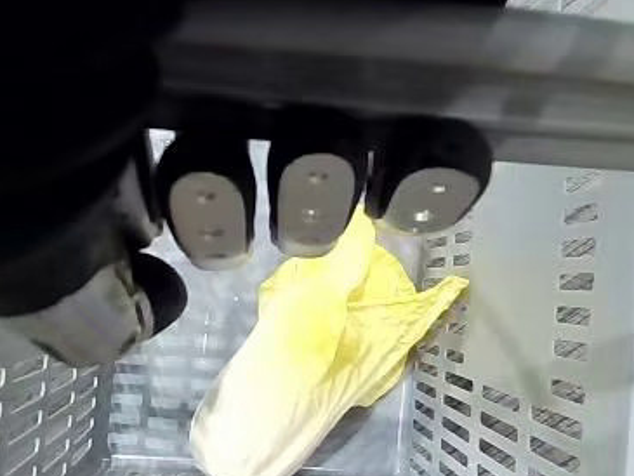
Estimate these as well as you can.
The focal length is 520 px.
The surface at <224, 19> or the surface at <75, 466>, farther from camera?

The surface at <75, 466>

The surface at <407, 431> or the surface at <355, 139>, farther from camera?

The surface at <407, 431>

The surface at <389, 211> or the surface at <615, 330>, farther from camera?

The surface at <615, 330>

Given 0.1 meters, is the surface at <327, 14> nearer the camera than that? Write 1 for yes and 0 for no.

1

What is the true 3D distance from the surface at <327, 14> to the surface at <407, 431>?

0.327 meters

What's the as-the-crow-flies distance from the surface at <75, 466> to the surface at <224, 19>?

0.281 meters

